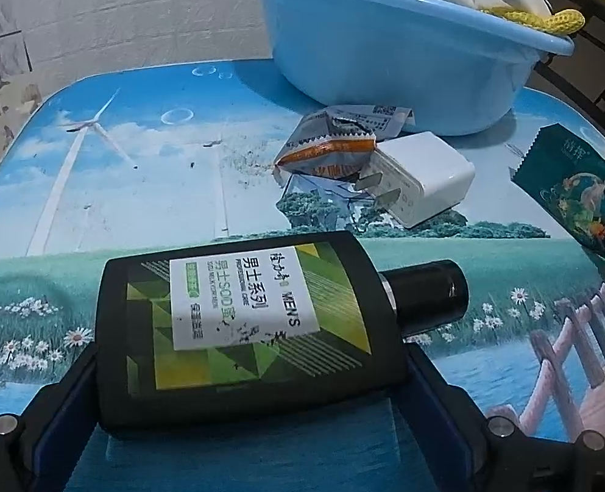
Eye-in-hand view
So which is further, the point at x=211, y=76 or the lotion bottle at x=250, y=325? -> point at x=211, y=76
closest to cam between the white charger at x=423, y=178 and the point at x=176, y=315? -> point at x=176, y=315
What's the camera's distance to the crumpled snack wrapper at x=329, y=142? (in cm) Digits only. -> 17.2
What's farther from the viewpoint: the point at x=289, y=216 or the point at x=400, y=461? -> point at x=289, y=216
